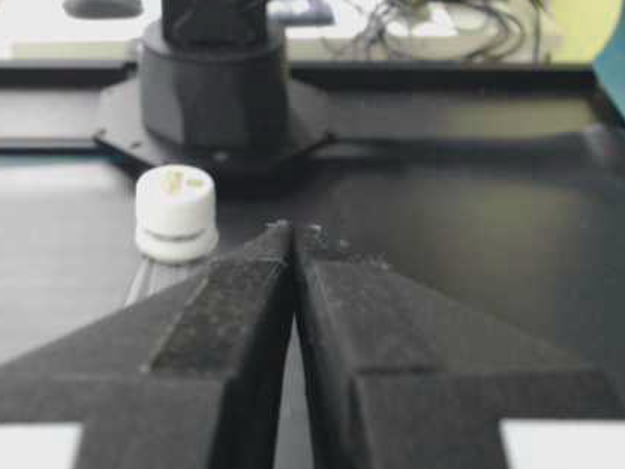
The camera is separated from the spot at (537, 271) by 706 millimetres.
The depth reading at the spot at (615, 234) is 754 millimetres.
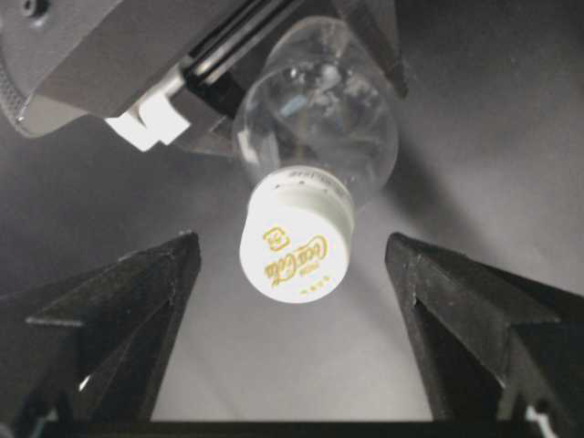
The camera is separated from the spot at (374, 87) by 236 millimetres.
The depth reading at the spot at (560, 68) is 323 millimetres.
